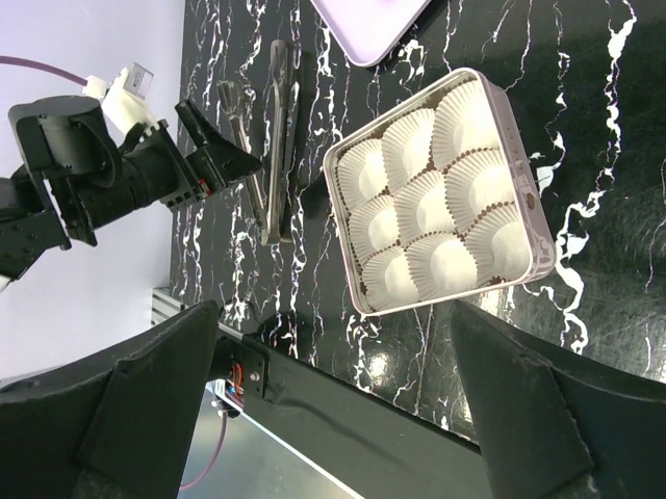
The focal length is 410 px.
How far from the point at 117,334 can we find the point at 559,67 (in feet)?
2.878

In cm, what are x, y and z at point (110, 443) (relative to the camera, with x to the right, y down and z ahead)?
(-4.4, 3.7, 7.8)

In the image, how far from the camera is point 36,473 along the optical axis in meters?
0.062

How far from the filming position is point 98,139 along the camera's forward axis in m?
0.366

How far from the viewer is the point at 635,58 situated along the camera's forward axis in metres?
0.298

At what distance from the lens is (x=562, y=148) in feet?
1.088

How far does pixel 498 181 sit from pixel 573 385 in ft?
0.974

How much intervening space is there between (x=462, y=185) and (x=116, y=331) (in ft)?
2.536

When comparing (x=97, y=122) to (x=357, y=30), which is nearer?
(x=97, y=122)

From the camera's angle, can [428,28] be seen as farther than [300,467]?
No

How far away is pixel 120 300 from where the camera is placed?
83.2cm

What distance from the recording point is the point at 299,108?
1.798ft

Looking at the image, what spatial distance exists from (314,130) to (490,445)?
475 mm

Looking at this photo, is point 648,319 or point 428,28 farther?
point 428,28

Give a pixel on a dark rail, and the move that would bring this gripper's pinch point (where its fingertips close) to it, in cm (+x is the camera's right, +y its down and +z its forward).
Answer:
(343, 416), offset (1.0, 18.0, 34.9)

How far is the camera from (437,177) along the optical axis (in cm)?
37.5

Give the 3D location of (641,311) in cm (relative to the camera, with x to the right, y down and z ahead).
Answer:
(22.5, 4.2, 29.7)

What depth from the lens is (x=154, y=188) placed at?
1.409 ft
